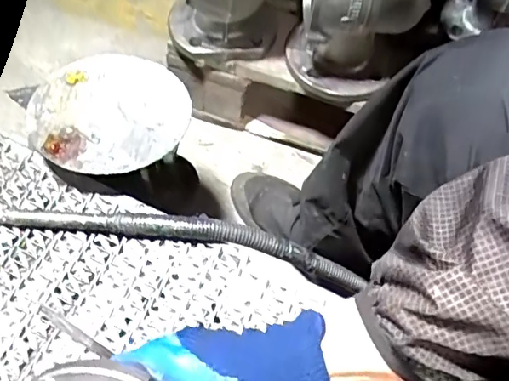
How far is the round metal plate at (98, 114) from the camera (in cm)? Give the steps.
Edges: (26, 111), (192, 111)
Real size ≈ 17.5 cm
Size in pixels = 192 − 26 = 166 px
Focal length ≈ 540 px
Depth = focal length × real size / size in pixels = 540 × 17.5 / 166 = 56.9 cm
